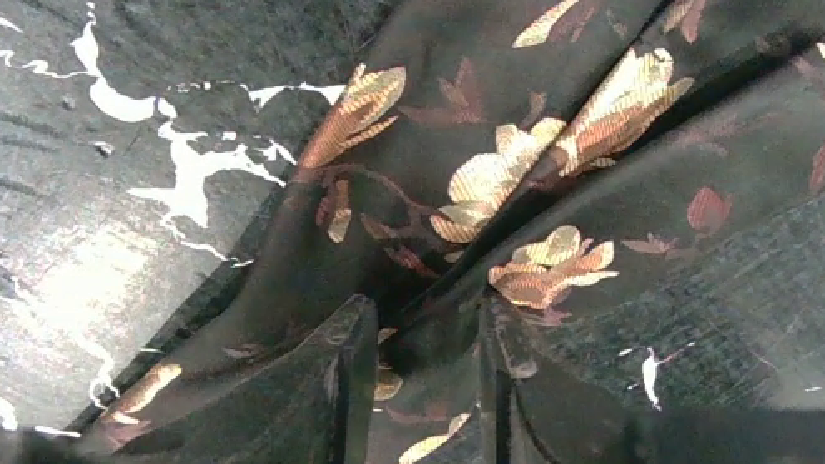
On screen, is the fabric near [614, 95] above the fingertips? Yes.
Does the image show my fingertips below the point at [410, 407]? No.
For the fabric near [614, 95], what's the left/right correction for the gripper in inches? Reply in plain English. 1.4 inches to the right, roughly.
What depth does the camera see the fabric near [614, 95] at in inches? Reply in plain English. The camera is 5.3 inches from the fabric near [614, 95].
